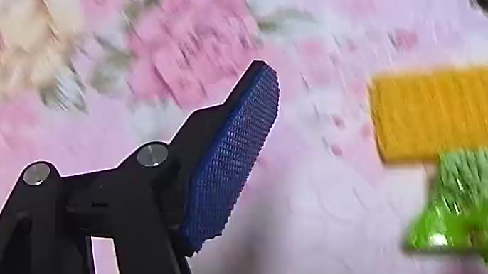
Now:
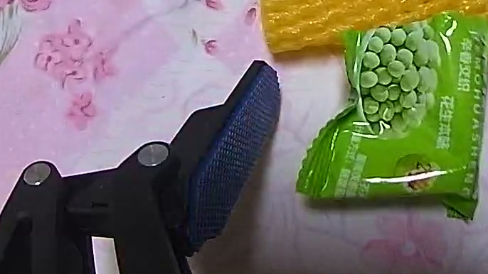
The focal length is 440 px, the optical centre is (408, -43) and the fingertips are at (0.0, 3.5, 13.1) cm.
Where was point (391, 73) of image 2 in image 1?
[464, 178]
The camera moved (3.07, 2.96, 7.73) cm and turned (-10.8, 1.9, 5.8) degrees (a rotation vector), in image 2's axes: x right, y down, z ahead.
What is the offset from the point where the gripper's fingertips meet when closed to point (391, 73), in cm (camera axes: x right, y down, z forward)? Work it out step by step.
Same point in image 1: (464, 178)
Lens distortion: too large to triangulate
Estimated depth ≈ 11.0 cm
Right of the camera = (x − centre x) × depth ÷ focal length = (391 − 408) × 11.0 ÷ 440 = -0.4 cm
Down from the camera = (y − centre y) × depth ÷ focal length = (73 − (-43)) × 11.0 ÷ 440 = 2.9 cm
Offset = (right, down, depth) − fingertips = (-0.4, 2.9, 11.0) − (0.0, 3.5, 13.1) = (-0.4, -0.6, -2.1) cm
Between the fingers? maybe
